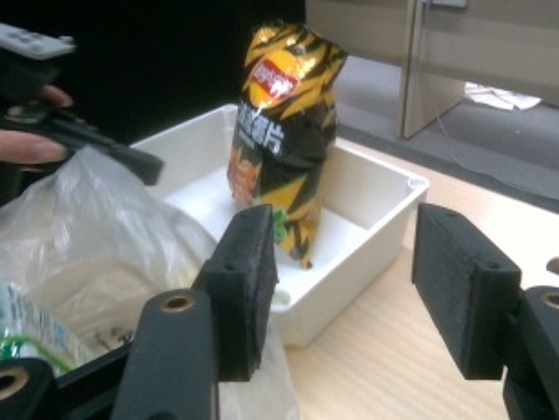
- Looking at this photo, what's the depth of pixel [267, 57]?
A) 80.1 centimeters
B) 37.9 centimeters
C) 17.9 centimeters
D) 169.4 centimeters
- B) 37.9 centimeters
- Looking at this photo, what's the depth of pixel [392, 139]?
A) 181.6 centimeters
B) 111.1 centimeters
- A) 181.6 centimeters
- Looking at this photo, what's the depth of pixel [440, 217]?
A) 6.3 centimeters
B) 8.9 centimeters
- B) 8.9 centimeters
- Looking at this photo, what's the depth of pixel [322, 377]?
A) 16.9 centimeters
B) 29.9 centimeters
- B) 29.9 centimeters
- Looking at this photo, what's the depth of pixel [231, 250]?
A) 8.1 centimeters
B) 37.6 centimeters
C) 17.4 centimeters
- A) 8.1 centimeters
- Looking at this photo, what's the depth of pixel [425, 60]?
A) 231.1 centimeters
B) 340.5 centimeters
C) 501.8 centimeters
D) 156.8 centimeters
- D) 156.8 centimeters
